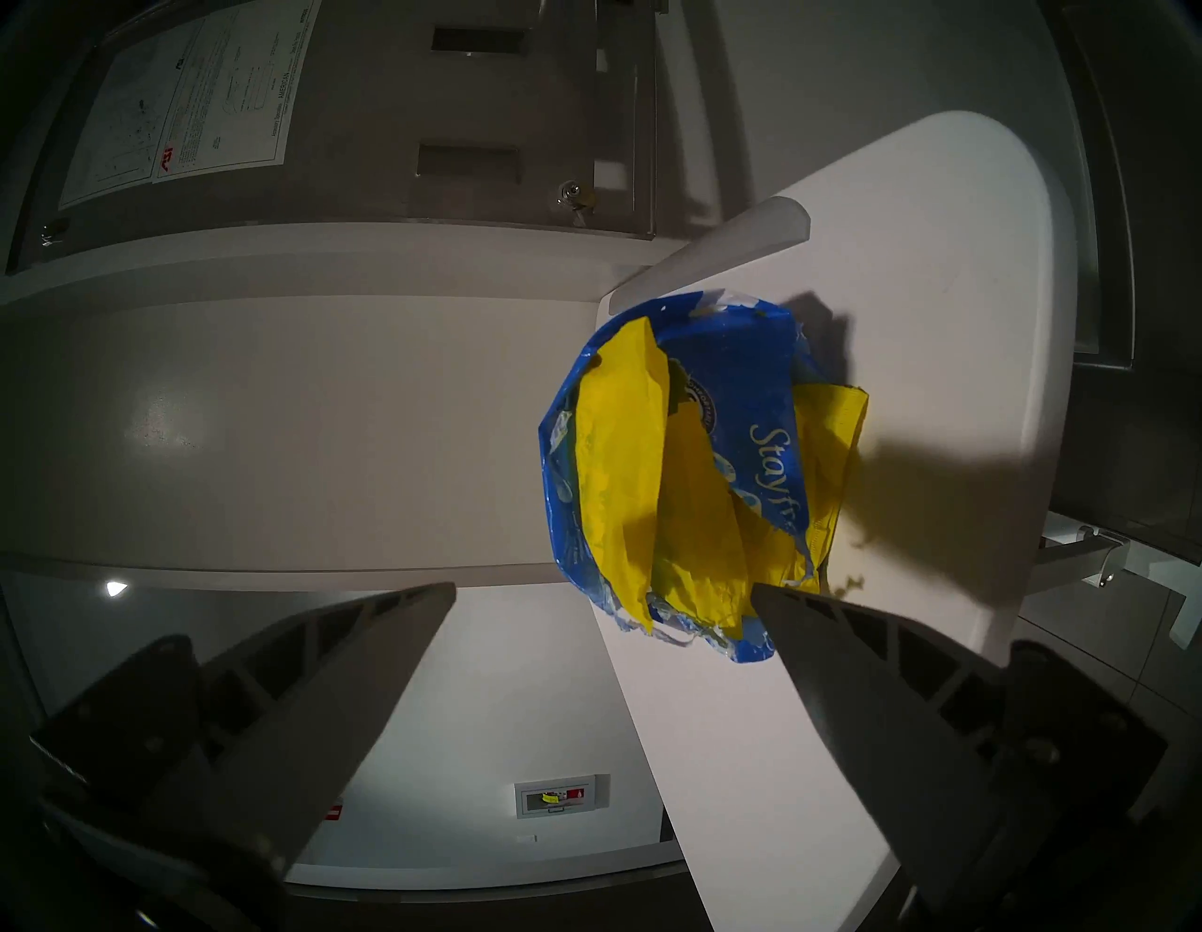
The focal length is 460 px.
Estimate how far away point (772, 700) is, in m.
0.230
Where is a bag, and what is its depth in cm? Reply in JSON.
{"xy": [734, 364], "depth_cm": 17.6}
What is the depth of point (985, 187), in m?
0.110
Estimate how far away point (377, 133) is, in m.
0.328
